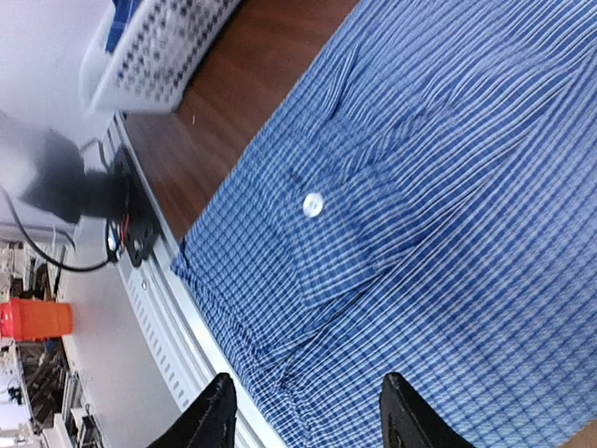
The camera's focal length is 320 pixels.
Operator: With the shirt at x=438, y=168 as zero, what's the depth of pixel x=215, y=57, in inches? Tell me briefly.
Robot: It's 6.2 inches deeper.
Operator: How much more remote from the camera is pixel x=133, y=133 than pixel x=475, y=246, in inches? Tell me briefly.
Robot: About 10.8 inches.
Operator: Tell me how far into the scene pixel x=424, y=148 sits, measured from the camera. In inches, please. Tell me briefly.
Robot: The camera is 6.2 inches from pixel x=424, y=148.
